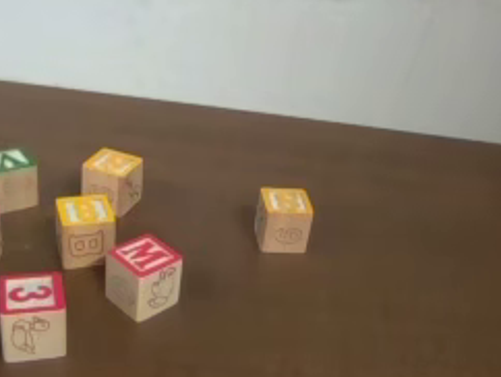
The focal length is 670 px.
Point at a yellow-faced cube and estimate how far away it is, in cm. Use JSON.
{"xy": [284, 220], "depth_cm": 42.2}
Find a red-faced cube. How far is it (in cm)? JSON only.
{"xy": [30, 293], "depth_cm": 32.5}
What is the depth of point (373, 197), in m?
0.52
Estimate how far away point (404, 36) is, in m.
0.59
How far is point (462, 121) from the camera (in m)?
0.63
